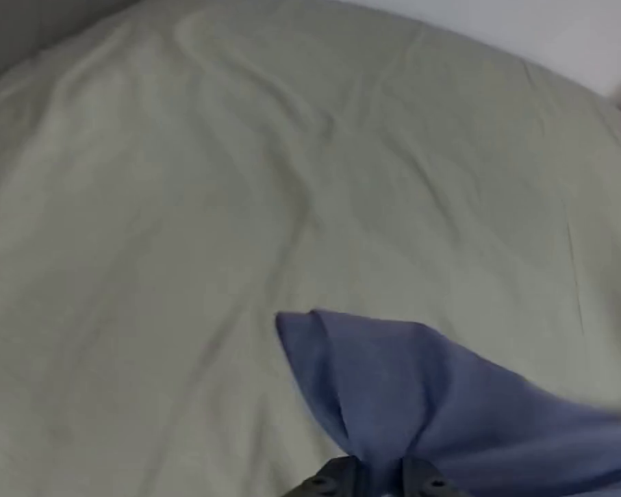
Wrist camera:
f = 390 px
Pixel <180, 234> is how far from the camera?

28.5 cm

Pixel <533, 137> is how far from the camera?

52.1 cm

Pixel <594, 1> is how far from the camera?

76.4 cm

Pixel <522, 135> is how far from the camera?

51.2 cm

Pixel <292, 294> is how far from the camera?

26.2 cm

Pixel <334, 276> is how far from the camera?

27.7 cm

